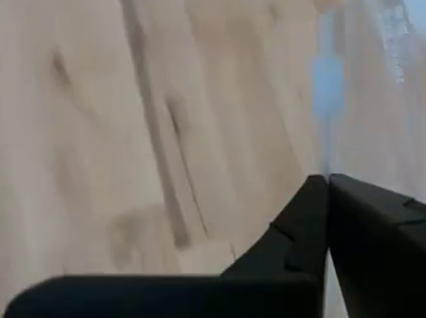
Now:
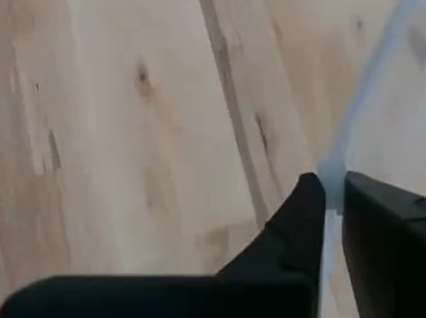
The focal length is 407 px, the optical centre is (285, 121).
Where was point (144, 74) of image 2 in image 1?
[59, 61]
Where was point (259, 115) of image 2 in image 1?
[172, 101]
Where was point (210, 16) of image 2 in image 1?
[127, 5]
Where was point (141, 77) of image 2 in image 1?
[56, 65]
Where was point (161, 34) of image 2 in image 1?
[78, 22]
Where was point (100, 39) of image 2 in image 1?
[17, 27]
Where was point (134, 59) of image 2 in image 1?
[49, 46]
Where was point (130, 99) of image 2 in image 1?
[44, 86]
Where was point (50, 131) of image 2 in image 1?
out of view
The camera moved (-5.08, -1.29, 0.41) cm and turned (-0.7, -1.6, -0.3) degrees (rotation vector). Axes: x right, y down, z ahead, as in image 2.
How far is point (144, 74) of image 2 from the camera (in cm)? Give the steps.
Match in image 1: (59, 61)
Lens distortion: small
With the camera's turn undone = (59, 61) rotated by (0.7, 1.6, 0.3) degrees = (74, 56)
Disparity in x = 74 - 144 = -70 px
Pixels from centre = 74 - 285 = -211 px
Depth = (focal length × move right - pixels from centre × move ahead) / disparity = (407 × (-5.08) - (-211) × 0.41) / (-70) = (-2067.56 - (-86.51)) / (-70) = -1981.05 / (-70) = 28.3 cm
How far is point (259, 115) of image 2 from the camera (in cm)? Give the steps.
Match in image 1: (172, 101)
Lens distortion: small
With the camera's turn undone = (172, 101) rotated by (0.7, 1.6, 0.3) degrees = (184, 96)
Disparity in x = 184 - 259 = -75 px
Pixels from centre = 184 - 285 = -101 px
Depth = (focal length × move right - pixels from centre × move ahead) / disparity = (407 × (-5.08) - (-101) × 0.41) / (-75) = (-2067.56 - (-41.41)) / (-75) = -2026.15 / (-75) = 27.0 cm
